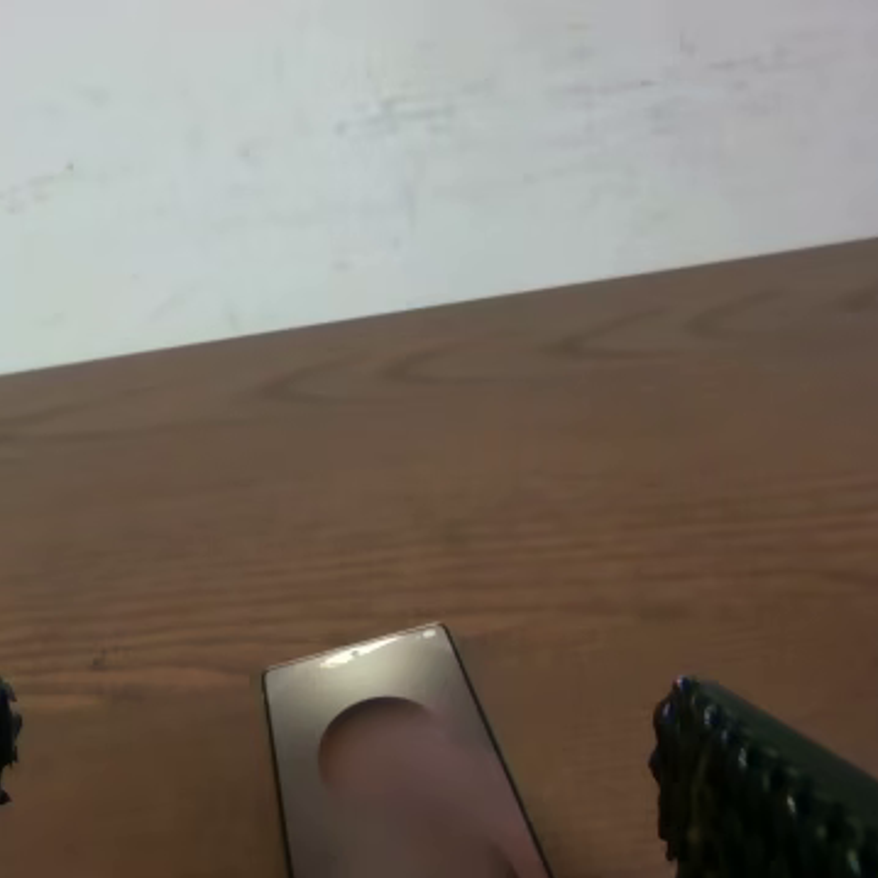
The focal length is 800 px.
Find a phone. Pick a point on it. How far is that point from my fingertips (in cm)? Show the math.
Where the fingertips would meet: at (326, 722), depth ≈ 9.5 cm
Phone: at (402, 808), depth ≈ 25.1 cm
Ahead = object depth - fingertip depth = 25.1 - 9.5 = 15.6 cm
Right of the fingertips ≈ 2.2 cm
Down from the fingertips ≈ 8.3 cm
Distance = √(ahead² + right² + down²) = √(15.6² + 2.2² + 8.3²) = 17.8 cm
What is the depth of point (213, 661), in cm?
33.1
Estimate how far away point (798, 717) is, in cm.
26.9
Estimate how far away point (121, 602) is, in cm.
37.0
